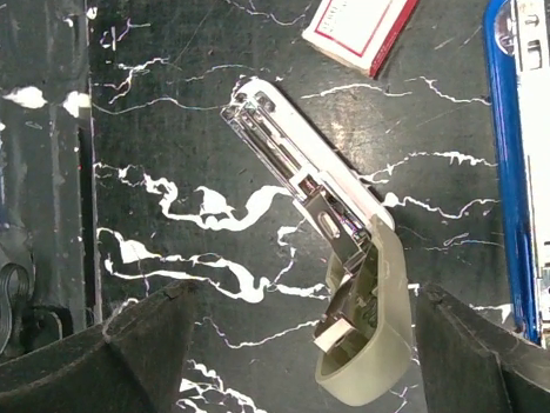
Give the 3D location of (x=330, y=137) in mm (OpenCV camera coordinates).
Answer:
(28, -34, 255)

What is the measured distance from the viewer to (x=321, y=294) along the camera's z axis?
0.27 m

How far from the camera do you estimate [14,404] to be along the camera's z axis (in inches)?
2.64

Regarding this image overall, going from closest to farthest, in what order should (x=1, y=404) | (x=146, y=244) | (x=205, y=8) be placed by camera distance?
(x=1, y=404) < (x=205, y=8) < (x=146, y=244)

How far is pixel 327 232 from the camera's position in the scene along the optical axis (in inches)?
8.66

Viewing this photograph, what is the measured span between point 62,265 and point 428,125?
0.24 metres

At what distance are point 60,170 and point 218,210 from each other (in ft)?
0.36

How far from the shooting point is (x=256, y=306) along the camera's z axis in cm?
28.1

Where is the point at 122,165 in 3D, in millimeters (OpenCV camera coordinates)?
(-86, -23, 304)

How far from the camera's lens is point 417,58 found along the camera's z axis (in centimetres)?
23.6

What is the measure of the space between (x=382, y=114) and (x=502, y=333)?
0.16m

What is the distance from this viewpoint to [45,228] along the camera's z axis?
0.34 metres

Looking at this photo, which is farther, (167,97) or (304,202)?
(167,97)

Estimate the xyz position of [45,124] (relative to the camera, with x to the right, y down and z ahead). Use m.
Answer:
(-0.138, -0.049, 0.327)

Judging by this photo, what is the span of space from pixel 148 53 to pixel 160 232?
9.9 cm

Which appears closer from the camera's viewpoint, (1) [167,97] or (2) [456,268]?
(2) [456,268]

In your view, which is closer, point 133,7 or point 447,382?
point 447,382

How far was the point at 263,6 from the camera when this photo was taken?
0.860 feet

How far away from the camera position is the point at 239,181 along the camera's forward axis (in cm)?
27.7

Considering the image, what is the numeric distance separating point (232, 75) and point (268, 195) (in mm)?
65

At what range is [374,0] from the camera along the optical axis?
218 millimetres

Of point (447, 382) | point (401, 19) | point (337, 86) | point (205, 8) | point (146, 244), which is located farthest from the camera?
point (146, 244)
